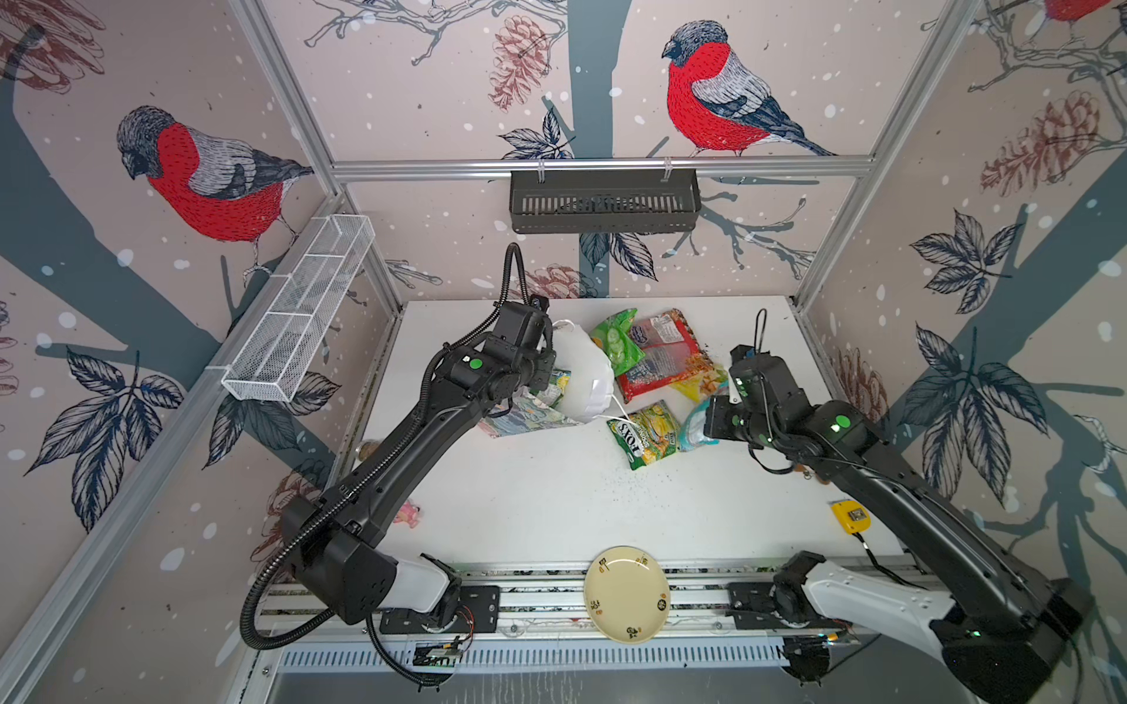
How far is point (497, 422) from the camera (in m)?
0.889
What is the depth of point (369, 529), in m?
0.414
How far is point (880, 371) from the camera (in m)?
0.954
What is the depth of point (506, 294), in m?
0.584
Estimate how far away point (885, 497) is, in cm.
44.9
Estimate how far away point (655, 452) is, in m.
0.917
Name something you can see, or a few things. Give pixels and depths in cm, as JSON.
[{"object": "small pink toy figure", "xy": [408, 514], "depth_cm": 83.2}]
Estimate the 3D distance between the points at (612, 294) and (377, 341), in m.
0.685
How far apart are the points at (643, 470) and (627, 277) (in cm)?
56.0
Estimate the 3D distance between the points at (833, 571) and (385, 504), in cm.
63.2
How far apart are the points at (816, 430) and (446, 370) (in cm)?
43.5
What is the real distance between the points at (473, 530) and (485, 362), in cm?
54.4
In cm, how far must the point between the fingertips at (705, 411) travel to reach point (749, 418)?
15.4
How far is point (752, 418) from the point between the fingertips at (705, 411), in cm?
16.1
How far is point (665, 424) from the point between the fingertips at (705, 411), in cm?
20.9
